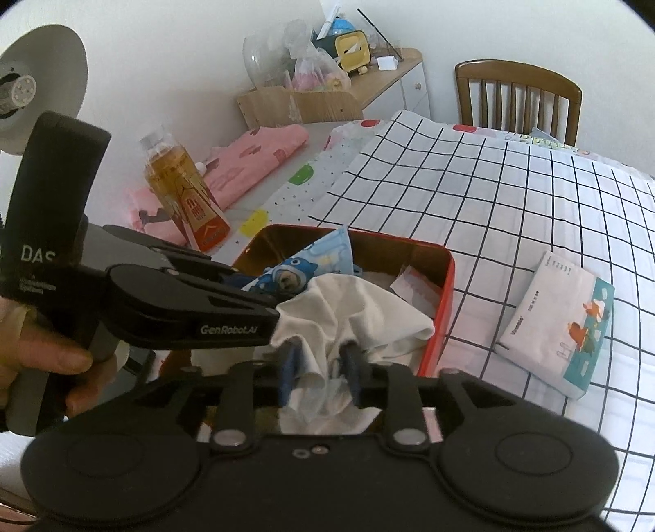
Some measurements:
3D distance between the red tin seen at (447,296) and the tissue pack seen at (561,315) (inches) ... 4.2
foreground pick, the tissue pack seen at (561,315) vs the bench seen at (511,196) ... tissue pack
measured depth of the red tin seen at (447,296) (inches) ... 7.4
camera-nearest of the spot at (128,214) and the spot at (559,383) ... spot at (559,383)
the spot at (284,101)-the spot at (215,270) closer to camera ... spot at (215,270)
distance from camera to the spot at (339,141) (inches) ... 19.5
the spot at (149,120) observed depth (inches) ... 20.7
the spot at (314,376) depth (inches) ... 5.1
